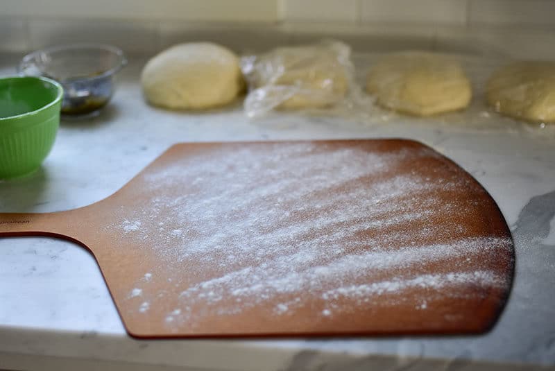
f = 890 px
Operator: Estimate the small glass bowl at pixel (78, 74)'s real width, not how big it looks in the image.
Robot: about 0.4 feet
Operator: How long is it, the glass bowl rim?
Robot: about 0.5 feet
Operator: What is the real-world size of the ball of dough at pixel (419, 84) at its longest?
Robot: about 0.4 feet
Operator: What's the depth to the ball of dough at pixel (419, 84)?
Robot: about 3.6 feet
